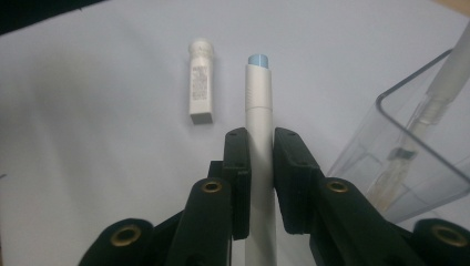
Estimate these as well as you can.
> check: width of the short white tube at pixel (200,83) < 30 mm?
yes
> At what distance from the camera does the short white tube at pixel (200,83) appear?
216 mm
